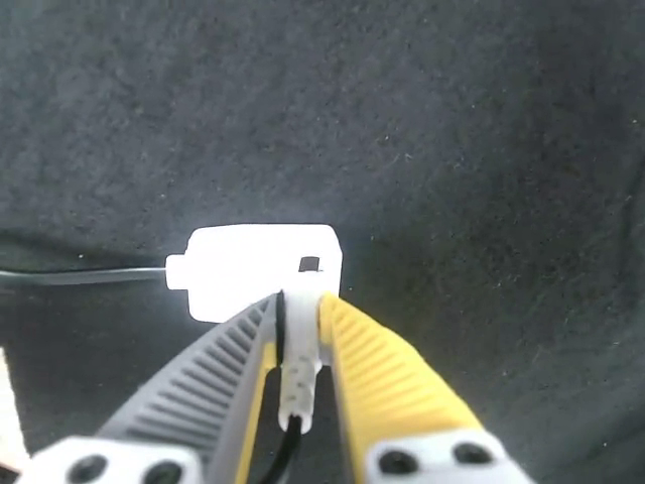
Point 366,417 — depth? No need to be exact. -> 9 centimeters
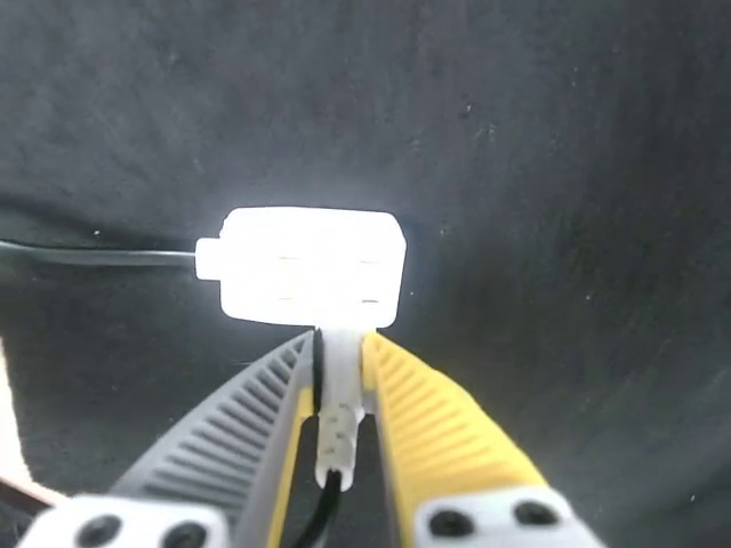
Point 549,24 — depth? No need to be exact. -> 14 centimeters
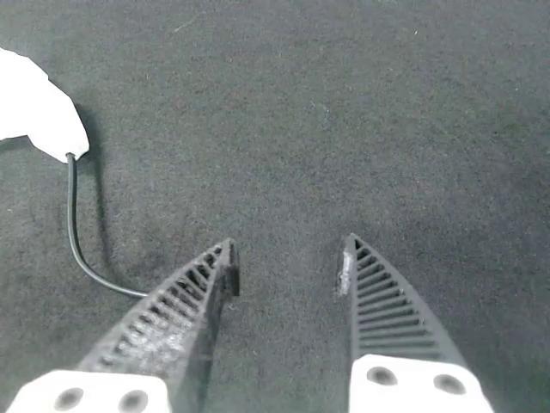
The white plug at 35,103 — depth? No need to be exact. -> 24 centimeters
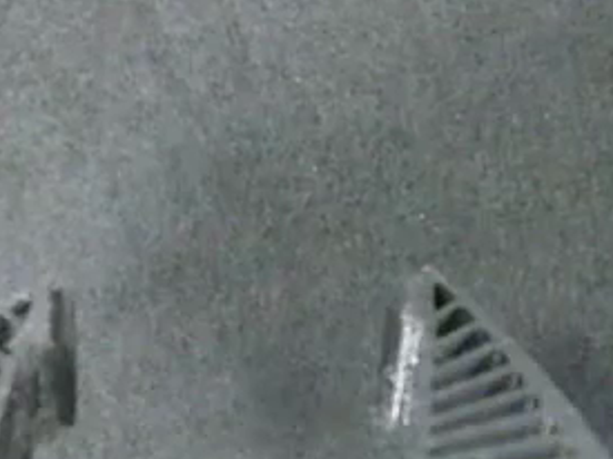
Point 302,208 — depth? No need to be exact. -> 16 centimeters
